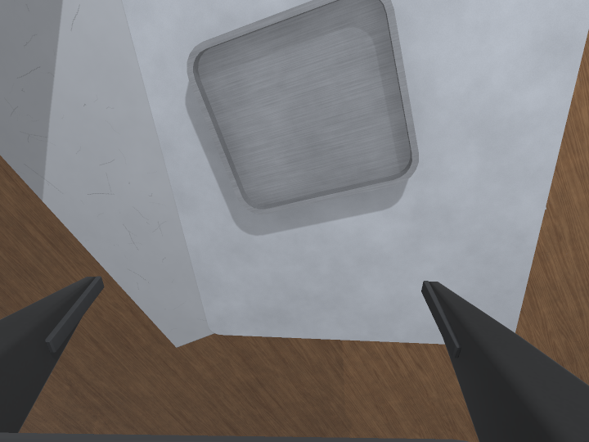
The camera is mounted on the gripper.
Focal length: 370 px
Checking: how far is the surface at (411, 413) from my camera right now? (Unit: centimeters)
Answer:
151.4 centimetres
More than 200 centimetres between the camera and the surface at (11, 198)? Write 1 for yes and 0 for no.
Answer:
0
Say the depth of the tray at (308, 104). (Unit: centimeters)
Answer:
36.5 centimetres
